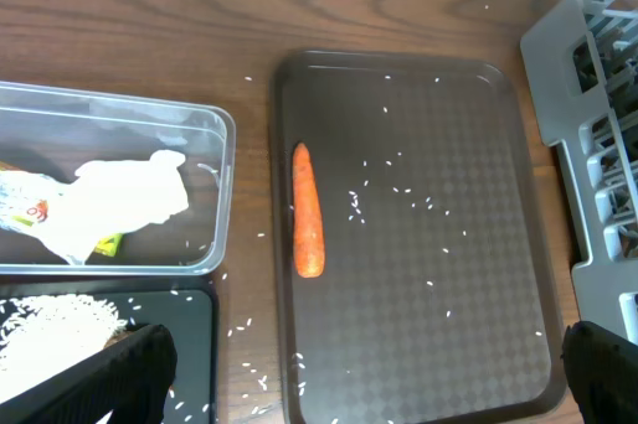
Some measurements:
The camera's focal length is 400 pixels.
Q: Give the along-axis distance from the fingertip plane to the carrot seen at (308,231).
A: 10.1 inches
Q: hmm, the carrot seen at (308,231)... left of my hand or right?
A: Left
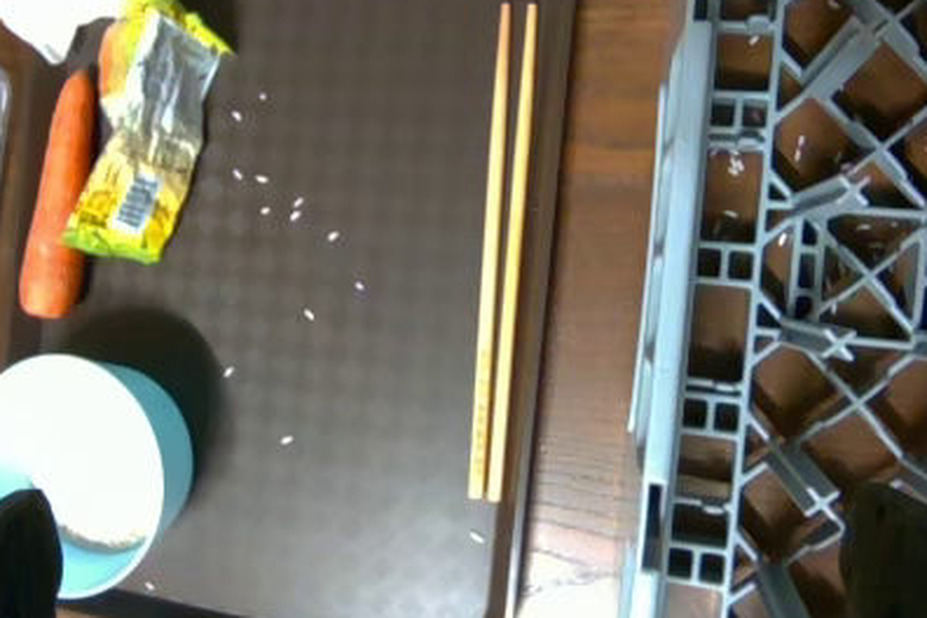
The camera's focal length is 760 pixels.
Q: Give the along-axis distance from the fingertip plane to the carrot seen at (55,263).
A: 11.6 inches
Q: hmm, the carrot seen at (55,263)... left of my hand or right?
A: Left
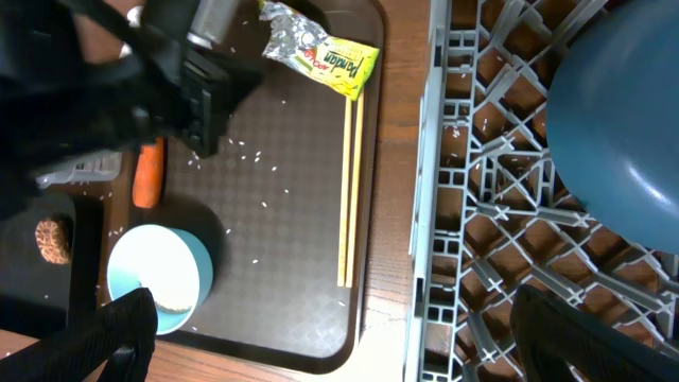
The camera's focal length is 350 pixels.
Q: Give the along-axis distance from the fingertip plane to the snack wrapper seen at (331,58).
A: 12.5 inches
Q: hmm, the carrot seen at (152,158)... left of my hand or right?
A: Left
